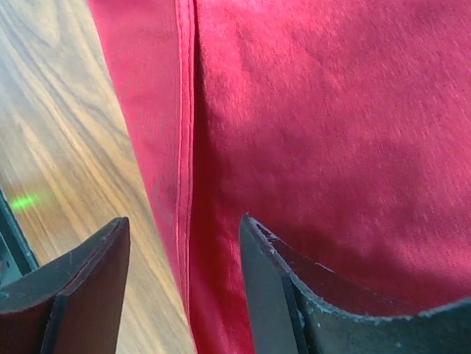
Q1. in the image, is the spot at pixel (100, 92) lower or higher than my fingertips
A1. higher

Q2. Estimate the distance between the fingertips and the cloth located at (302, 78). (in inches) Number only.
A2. 2.7

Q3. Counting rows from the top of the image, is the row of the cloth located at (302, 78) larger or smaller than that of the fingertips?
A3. smaller

